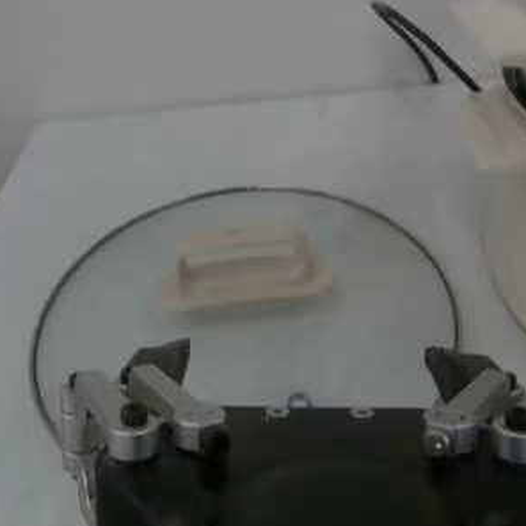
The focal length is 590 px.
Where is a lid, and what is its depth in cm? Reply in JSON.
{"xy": [272, 274], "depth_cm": 36.5}
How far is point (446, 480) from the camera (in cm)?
13.7
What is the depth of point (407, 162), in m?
0.521
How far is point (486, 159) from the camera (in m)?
0.300
